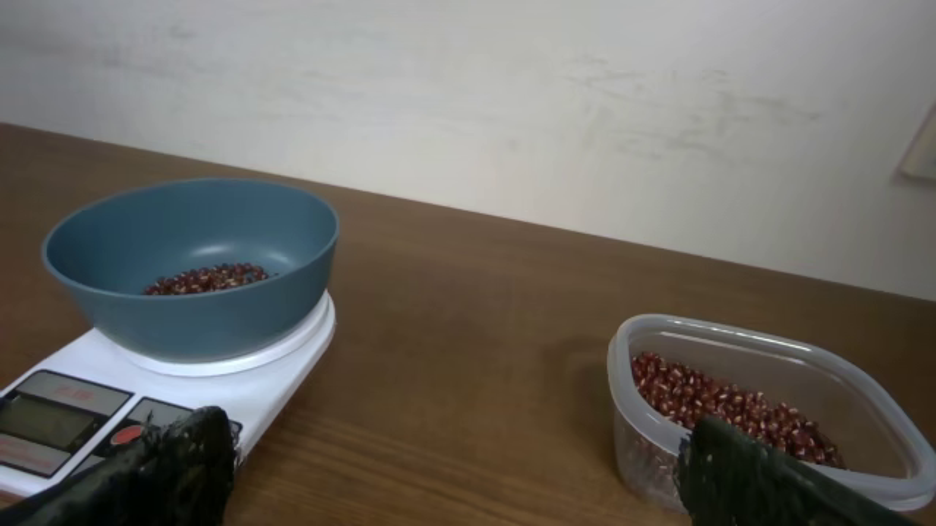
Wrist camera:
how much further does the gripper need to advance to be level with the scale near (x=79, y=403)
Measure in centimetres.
14.3 cm
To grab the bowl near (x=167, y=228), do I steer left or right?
Left
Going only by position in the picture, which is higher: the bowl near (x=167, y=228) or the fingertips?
The bowl near (x=167, y=228)
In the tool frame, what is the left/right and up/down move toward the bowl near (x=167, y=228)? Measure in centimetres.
22.8 cm to the left and 5.5 cm down
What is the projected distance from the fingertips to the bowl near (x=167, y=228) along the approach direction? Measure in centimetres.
26.4 cm
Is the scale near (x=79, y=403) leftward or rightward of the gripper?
Left
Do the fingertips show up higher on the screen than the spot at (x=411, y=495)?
Yes
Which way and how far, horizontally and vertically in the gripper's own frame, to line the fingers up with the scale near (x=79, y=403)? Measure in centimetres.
22.7 cm to the left and 11.9 cm down
